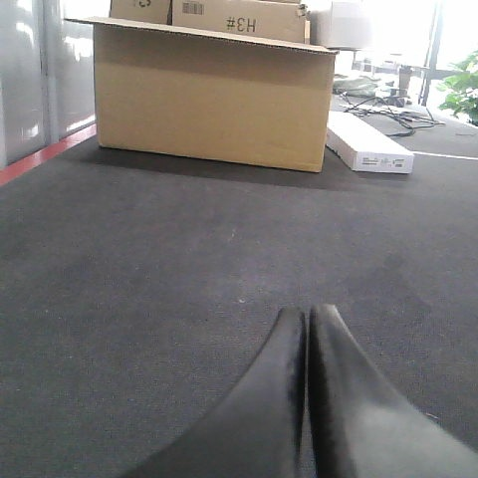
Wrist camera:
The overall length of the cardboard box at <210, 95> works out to 0.443 m.
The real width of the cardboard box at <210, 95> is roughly 0.251 m.
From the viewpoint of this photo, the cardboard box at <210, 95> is 0.941 m away.
